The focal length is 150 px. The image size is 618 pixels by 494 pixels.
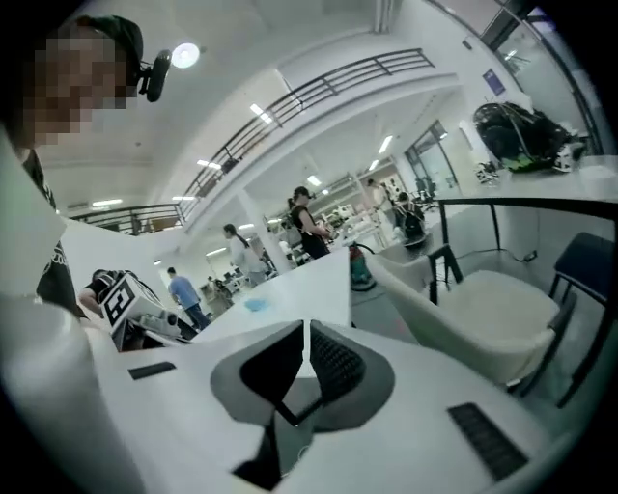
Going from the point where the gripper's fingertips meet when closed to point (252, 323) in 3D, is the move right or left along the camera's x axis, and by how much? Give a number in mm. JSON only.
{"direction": "left", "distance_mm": 169}

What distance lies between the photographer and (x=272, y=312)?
440mm

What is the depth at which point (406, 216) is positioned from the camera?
78.27 inches

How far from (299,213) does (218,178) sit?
9.817 feet

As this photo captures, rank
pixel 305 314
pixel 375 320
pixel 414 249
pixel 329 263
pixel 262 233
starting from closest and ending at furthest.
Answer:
1. pixel 305 314
2. pixel 329 263
3. pixel 375 320
4. pixel 414 249
5. pixel 262 233

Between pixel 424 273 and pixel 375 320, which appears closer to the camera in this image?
pixel 424 273

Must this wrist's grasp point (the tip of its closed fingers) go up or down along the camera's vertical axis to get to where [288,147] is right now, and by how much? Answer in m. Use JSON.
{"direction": "up", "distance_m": 1.941}

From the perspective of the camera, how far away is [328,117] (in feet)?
6.594

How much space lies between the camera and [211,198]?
290.0 centimetres

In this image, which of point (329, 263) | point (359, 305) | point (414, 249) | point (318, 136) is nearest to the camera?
point (329, 263)

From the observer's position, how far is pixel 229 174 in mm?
2642

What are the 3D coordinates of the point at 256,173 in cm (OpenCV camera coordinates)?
(-101.7, -152.8, 258.7)

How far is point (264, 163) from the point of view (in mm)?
2499

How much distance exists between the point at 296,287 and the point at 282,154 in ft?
8.755

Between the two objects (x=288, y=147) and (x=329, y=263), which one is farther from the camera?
(x=288, y=147)

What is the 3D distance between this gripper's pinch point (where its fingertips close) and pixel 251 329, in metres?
0.364

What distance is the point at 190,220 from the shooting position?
10.695 ft

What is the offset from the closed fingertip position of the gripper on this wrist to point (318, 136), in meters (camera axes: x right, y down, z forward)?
(0.188, -2.117, 2.131)

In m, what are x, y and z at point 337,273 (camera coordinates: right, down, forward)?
(0.100, 0.078, 0.487)

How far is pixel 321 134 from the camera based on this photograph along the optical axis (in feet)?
7.264

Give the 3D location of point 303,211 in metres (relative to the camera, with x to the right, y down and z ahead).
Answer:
(-0.050, -0.435, 1.593)

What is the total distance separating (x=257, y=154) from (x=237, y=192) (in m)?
0.890

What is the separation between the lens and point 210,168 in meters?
3.151

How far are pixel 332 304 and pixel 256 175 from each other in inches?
117.93

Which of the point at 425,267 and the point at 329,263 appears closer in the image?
the point at 425,267

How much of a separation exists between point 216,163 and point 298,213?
10.451 feet

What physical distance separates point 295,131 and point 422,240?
9.175ft
